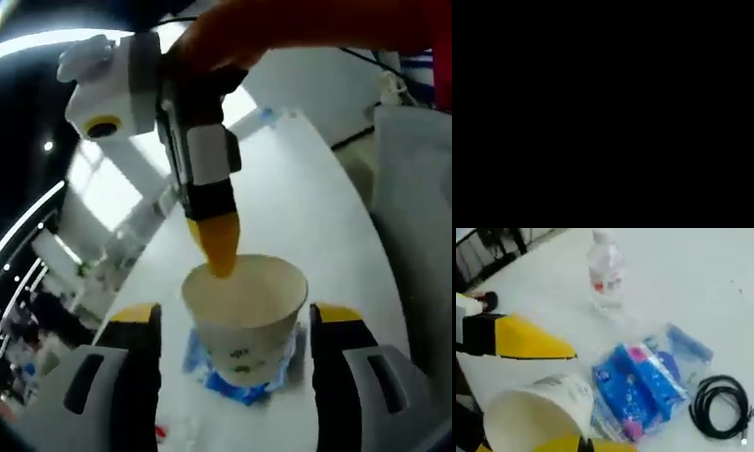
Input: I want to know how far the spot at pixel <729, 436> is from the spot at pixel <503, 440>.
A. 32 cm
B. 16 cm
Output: A.
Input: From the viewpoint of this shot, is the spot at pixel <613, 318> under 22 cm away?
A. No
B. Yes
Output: A.
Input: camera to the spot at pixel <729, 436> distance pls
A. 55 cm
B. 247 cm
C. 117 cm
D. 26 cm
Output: D.
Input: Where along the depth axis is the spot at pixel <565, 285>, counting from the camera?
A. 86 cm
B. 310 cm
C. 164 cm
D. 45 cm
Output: D.
